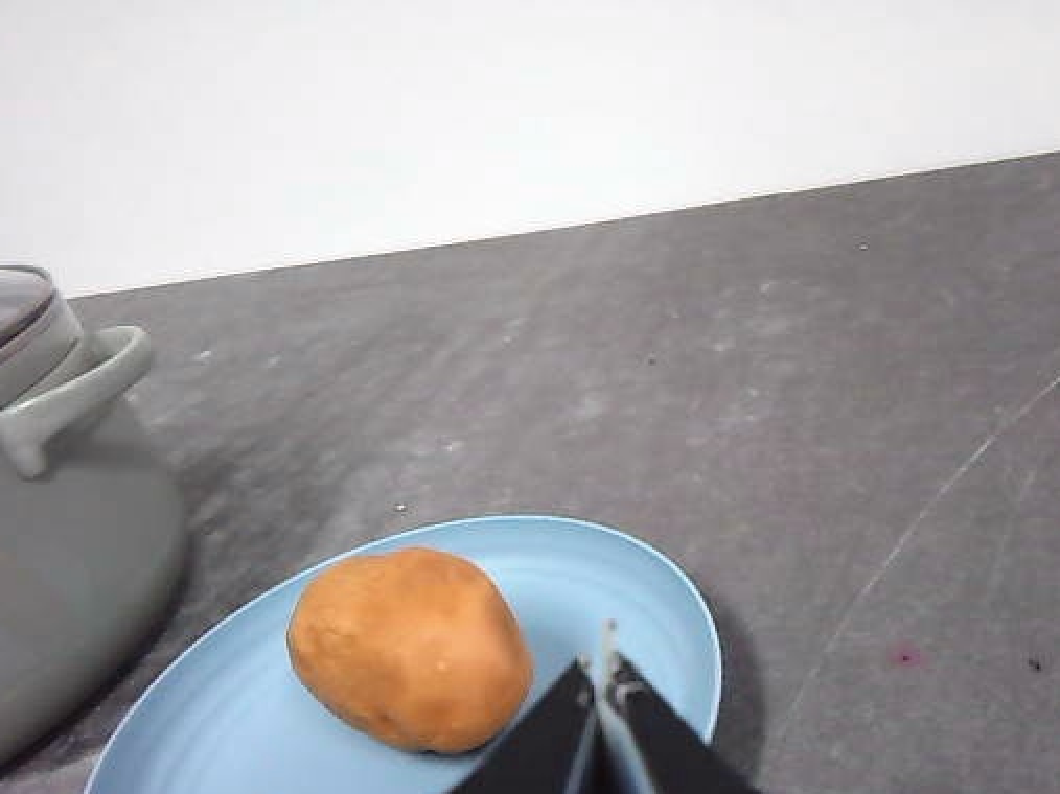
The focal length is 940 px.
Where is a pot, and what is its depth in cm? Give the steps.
Pixel: (53, 523)
Edge pixels: (51, 283), (51, 726)
Apparent span = 726 - 283 = 443 px
Real span ≈ 16.9 cm
Depth = focal length × real span / apparent span = 940 × 16.9 / 443 = 35.9 cm
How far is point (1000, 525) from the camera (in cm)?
34.2
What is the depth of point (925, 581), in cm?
32.6
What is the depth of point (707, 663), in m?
0.28
